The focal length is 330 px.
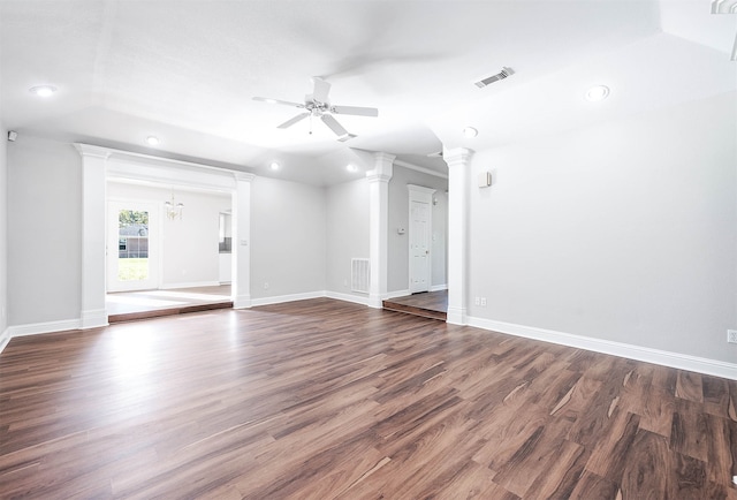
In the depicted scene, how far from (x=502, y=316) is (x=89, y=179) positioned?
610cm

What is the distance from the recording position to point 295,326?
188 inches

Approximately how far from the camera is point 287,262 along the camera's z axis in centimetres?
686

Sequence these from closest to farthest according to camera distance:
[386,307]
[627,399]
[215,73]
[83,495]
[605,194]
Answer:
[83,495] < [627,399] < [215,73] < [605,194] < [386,307]

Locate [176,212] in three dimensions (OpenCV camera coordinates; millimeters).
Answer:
(-4925, -961, 8352)

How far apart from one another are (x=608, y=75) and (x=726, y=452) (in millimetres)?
3062

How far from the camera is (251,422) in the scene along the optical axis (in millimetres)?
2186

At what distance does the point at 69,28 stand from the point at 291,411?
10.4 feet

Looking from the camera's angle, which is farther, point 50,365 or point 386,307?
point 386,307

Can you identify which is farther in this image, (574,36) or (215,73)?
(215,73)

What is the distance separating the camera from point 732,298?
9.68 feet

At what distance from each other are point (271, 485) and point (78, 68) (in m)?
3.71

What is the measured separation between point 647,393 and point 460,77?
10.5 feet

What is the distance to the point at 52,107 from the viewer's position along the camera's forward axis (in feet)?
11.8

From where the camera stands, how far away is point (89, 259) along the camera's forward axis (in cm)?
457

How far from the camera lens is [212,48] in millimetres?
2693

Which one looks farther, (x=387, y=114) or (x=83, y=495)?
(x=387, y=114)

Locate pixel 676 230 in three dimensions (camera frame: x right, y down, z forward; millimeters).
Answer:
(3055, -188, 3225)

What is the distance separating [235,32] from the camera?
2498mm

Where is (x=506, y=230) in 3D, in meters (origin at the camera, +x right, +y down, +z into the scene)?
(1.89, -0.26, 4.46)

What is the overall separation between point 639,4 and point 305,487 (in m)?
3.62

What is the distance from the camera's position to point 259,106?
12.6 ft

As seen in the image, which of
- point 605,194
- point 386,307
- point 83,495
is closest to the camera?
point 83,495
